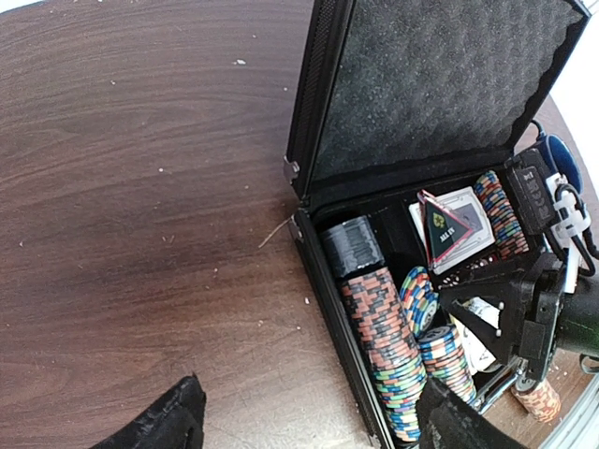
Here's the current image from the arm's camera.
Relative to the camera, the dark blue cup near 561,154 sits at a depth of 32 centimeters.
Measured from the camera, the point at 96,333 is 18 centimeters away.
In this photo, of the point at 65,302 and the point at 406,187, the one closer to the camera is the point at 65,302.
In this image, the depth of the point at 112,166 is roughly 21 centimeters.
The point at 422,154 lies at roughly 26 centimeters from the camera.
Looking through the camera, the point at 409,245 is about 25 centimeters away.
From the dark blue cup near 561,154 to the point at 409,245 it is 28 centimeters.
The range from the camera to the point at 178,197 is 22 centimeters.
